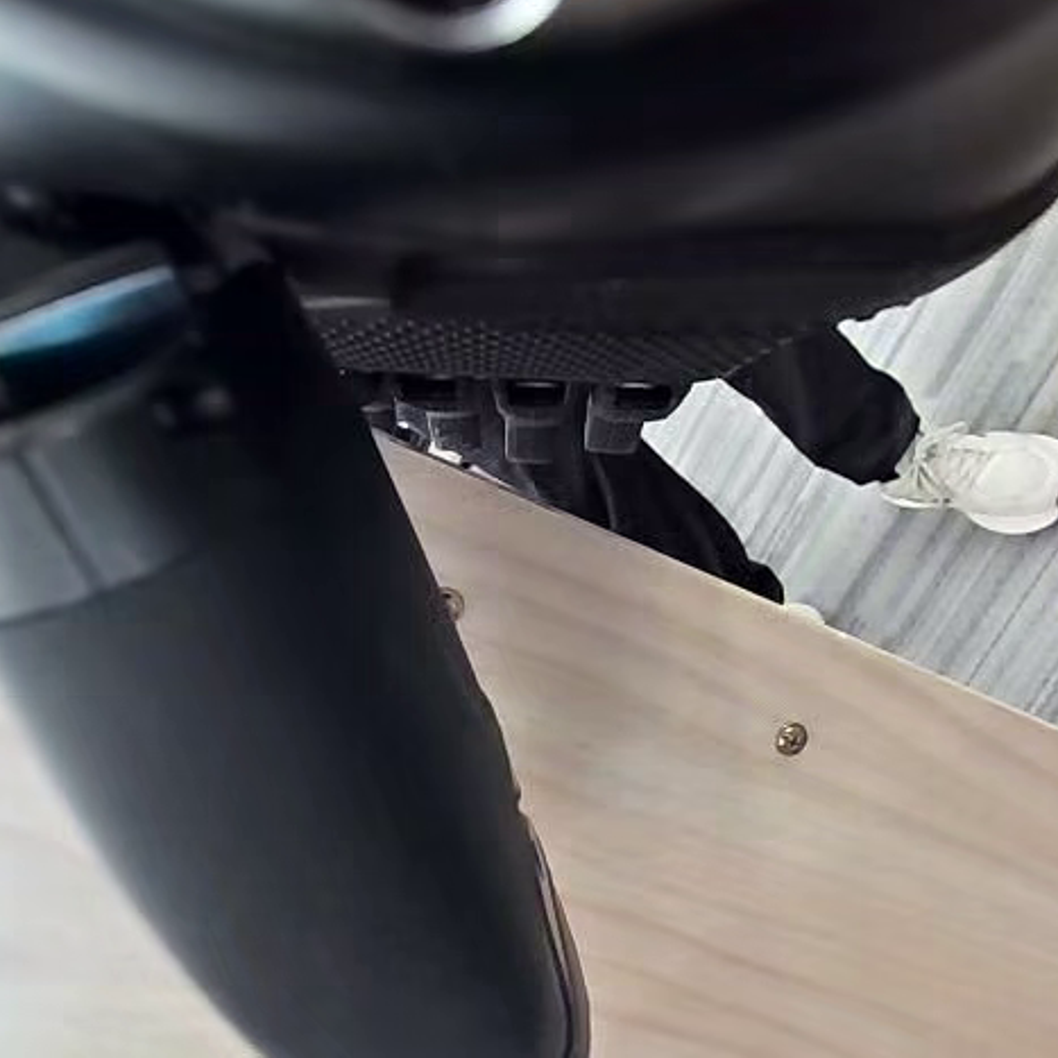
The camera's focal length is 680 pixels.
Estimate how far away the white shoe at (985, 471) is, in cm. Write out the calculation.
Physical size ≈ 12.2 cm
Endpoints: (972, 522), (997, 430)
Apparent size = √((997 − 972)² + (522 − 430)²) = 95 px
Depth = focal length × physical size ÷ apparent size = 680 × 12.2 ÷ 95 = 87.3 cm
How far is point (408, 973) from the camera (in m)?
0.07
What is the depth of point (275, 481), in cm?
5.4
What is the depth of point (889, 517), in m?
1.03
